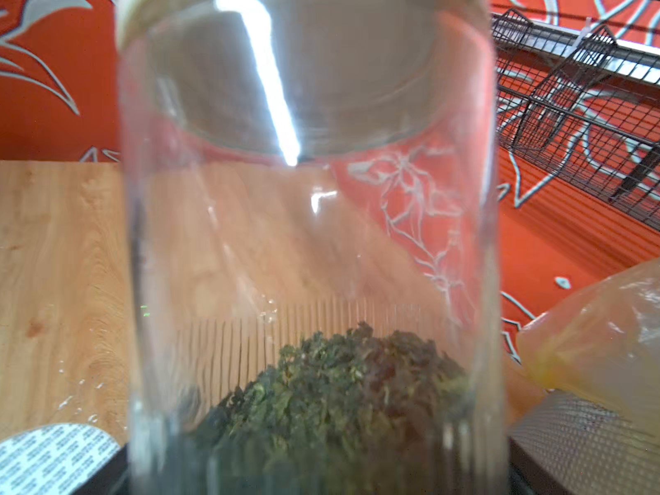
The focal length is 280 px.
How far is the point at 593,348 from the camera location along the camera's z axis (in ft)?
0.510

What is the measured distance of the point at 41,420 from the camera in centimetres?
23.4

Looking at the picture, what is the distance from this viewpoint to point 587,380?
16.6 cm

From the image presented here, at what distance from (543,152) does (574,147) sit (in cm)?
3.6

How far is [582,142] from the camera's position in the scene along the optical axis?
0.397 meters

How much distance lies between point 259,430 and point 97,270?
40.2 centimetres

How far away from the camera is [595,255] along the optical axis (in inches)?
16.23

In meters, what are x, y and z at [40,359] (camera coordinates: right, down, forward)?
(-0.286, 0.103, 0.264)

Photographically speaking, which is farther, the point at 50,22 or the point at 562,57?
the point at 50,22

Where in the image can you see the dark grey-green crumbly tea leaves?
(335, 385)

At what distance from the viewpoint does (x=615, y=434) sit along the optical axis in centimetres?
15.6

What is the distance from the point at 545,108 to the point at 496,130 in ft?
0.219

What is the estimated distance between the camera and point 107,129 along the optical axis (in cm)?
52.7

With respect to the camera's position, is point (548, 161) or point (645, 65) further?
point (548, 161)

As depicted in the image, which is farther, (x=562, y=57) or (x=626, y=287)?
(x=562, y=57)

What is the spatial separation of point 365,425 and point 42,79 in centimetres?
68.0

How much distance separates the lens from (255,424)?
0.241ft

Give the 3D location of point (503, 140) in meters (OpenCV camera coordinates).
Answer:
(0.290, -0.168, 0.472)
